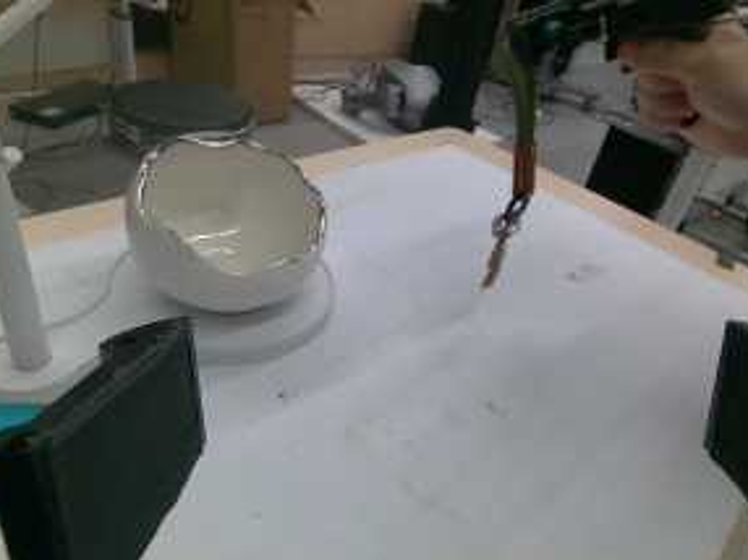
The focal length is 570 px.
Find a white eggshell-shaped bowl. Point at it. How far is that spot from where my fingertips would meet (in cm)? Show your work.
Where the fingertips would meet: pixel (446, 351), depth ≈ 11.4 cm
White eggshell-shaped bowl: pixel (226, 221), depth ≈ 43.9 cm
Ahead = object depth - fingertip depth = 43.9 - 11.4 = 32.5 cm
Right of the fingertips ≈ -14.3 cm
Down from the fingertips ≈ -7.9 cm
Straight-line distance = √(ahead² + right² + down²) = √(32.5² + (-14.3)² + (-7.9)²) = 36.4 cm
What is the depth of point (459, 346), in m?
0.452
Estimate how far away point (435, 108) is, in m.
2.473
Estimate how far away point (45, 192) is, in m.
1.721
